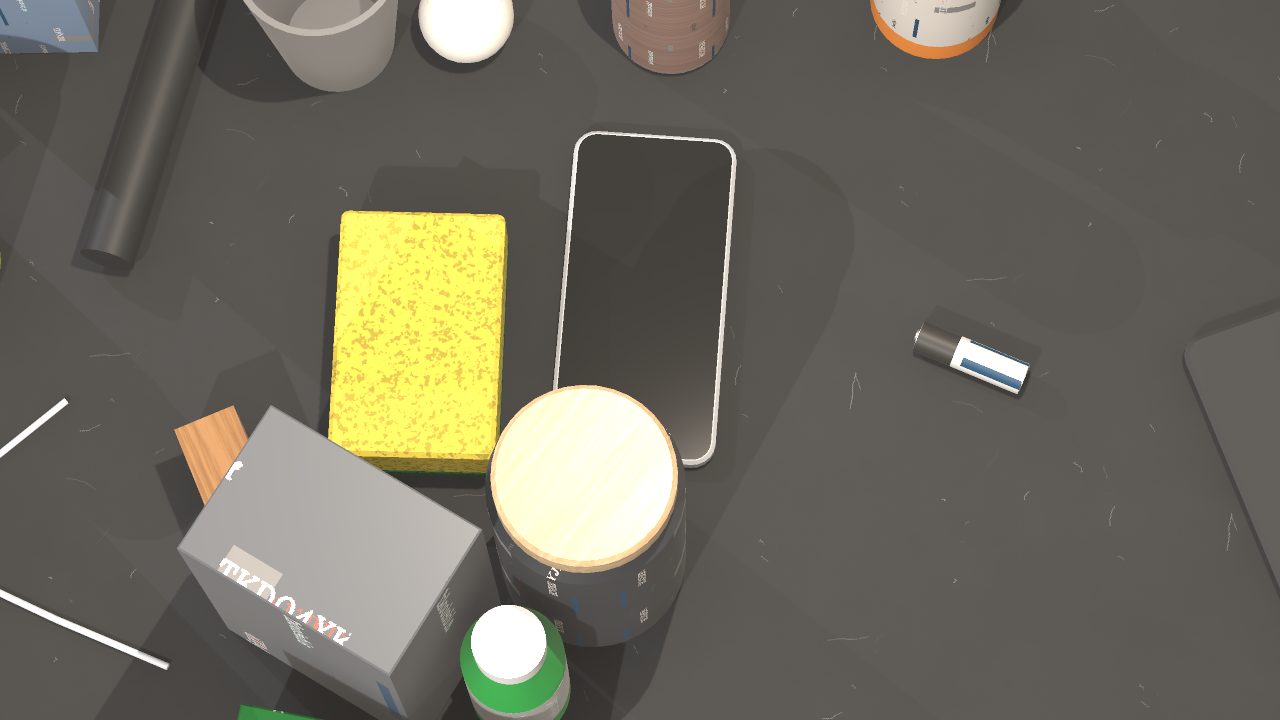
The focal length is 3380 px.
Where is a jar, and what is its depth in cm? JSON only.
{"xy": [589, 513], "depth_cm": 131.9}
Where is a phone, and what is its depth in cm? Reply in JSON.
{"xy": [649, 277], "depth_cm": 149.5}
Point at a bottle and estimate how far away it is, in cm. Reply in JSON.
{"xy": [515, 666], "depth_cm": 135.1}
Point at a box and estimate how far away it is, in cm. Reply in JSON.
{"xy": [341, 570], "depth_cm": 130.8}
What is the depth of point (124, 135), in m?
1.501
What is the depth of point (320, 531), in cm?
131.3
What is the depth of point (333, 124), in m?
1.526
